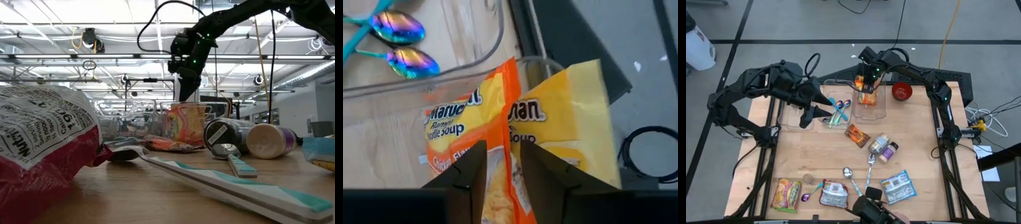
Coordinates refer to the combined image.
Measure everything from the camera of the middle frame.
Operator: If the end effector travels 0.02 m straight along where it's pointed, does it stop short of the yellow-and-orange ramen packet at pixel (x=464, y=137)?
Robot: Yes
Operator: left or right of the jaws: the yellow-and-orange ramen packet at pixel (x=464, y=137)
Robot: left
